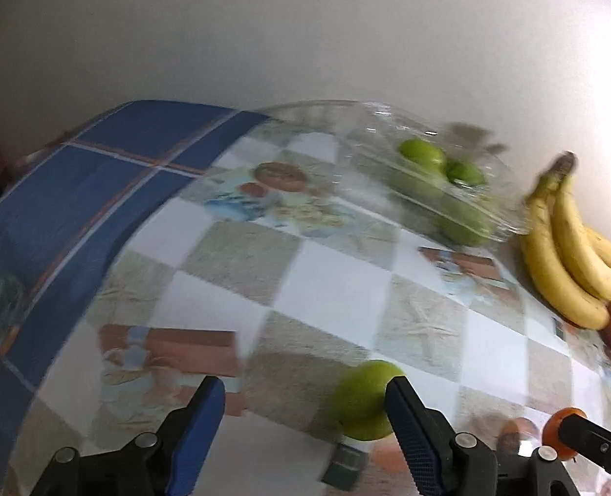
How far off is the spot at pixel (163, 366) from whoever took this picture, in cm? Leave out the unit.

14.7

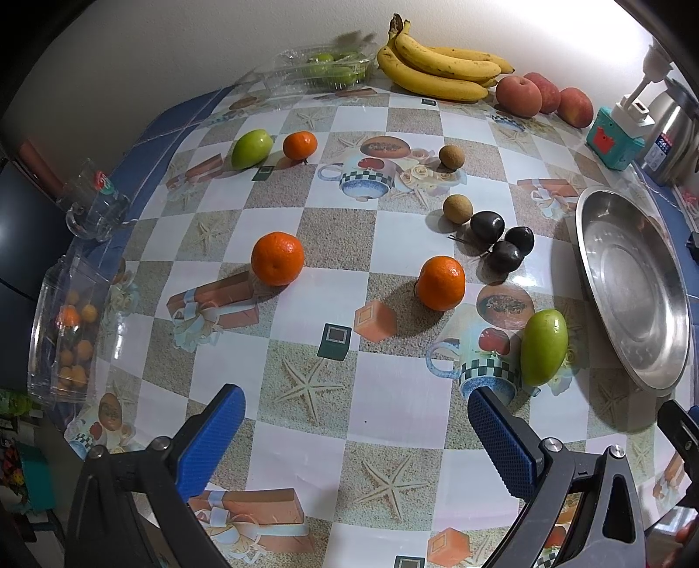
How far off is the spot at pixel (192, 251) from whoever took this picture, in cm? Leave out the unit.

23.0

